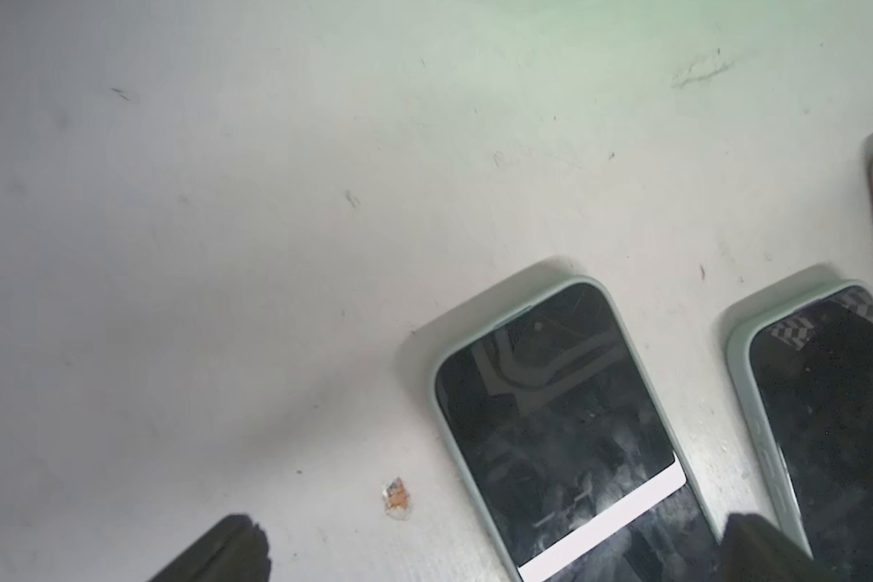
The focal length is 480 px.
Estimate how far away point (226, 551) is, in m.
0.081
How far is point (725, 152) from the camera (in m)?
0.211
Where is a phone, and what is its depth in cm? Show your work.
Position in the image: (555, 427)
Opposite edges: (493, 537), (679, 452)
Span in pixels = sqrt((679 - 493)**2 + (537 - 452)**2) = 205 px
Physical span ~ 7.3 cm
Depth = focal length * physical span / span in pixels = 480 * 7.3 / 205 = 17.1 cm
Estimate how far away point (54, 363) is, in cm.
14.6
